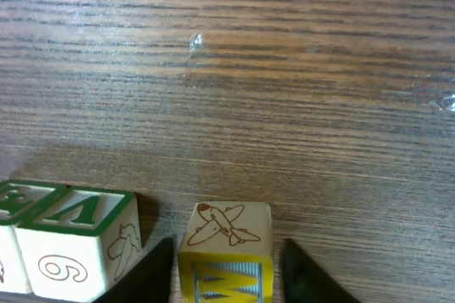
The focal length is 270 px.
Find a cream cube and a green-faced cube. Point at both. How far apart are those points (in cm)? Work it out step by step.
Cream cube: pixel (226, 272), depth ≈ 8.2 cm
Green-faced cube: pixel (80, 240), depth ≈ 8.6 cm
Offset in the image plane ≈ 4.7 cm
Depth offset = 8.6 − 8.2 = 0.4 cm
Distance = √(offset in the image plane² + depth offset²) = √(4.7² + 0.4²) = 4.7 cm
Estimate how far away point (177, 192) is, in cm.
11.0
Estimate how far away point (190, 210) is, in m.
0.113
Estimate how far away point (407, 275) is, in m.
0.112
